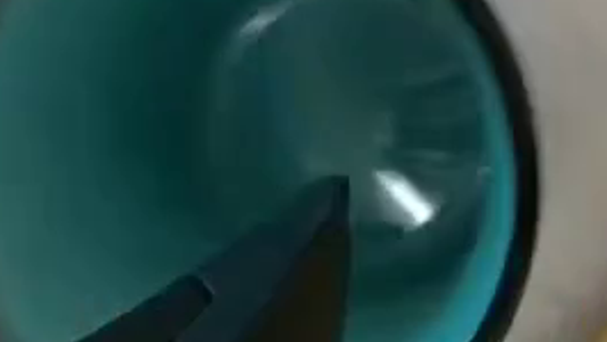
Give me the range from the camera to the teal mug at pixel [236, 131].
213 millimetres
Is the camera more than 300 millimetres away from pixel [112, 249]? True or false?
false
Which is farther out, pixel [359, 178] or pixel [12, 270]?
pixel [359, 178]
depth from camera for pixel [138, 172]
191 millimetres
